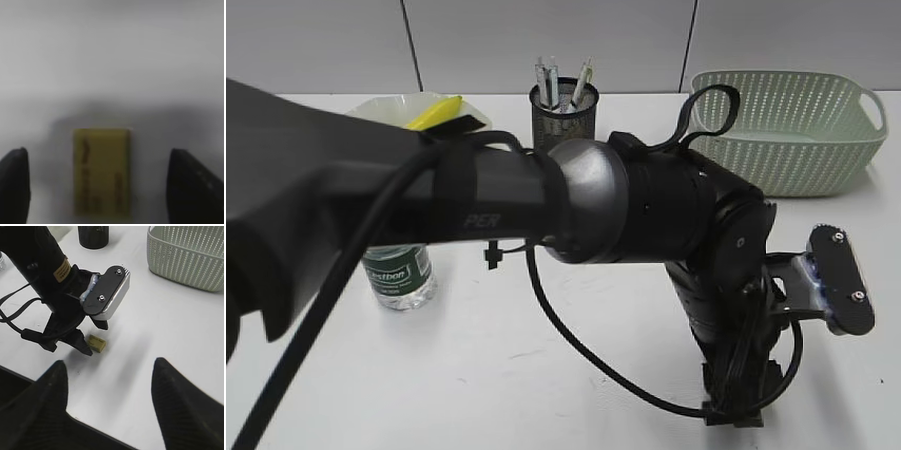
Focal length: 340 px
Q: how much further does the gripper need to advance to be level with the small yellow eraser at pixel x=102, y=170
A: 0.008 meters
